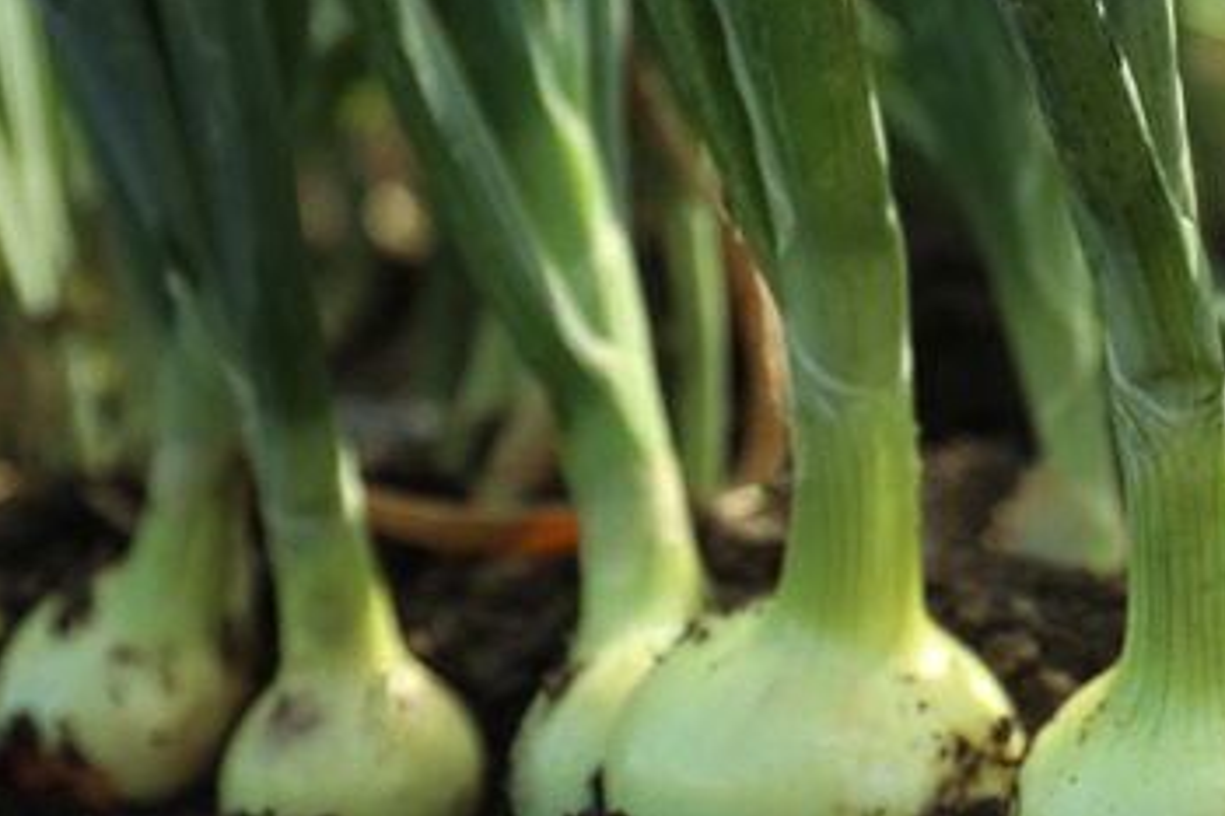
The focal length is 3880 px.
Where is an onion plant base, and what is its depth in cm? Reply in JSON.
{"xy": [810, 733], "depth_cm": 78.6}
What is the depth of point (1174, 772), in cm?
74.5
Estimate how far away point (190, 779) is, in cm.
91.0
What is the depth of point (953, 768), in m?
0.79
